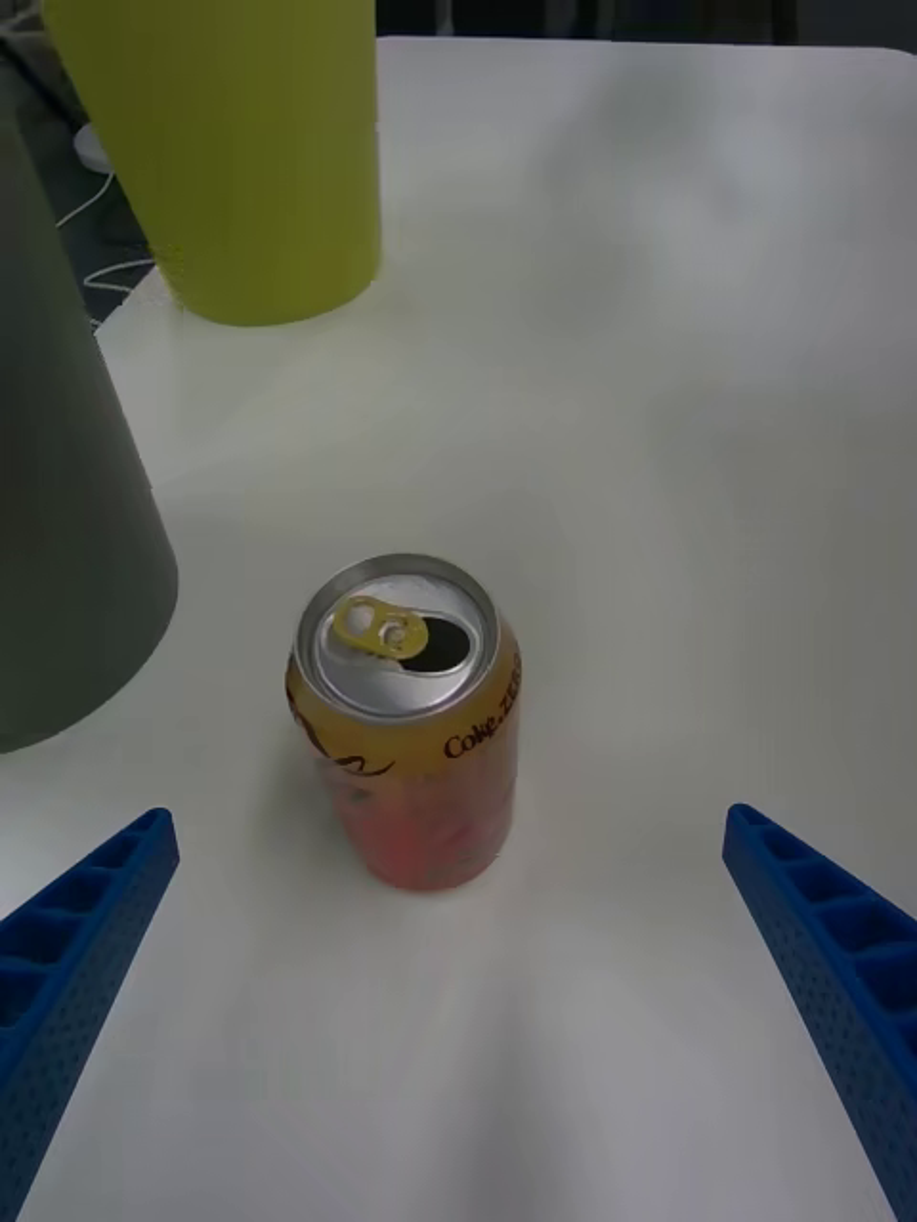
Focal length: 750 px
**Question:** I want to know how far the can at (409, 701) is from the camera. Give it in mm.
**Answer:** 187 mm

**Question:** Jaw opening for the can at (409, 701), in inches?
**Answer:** 2.3 in

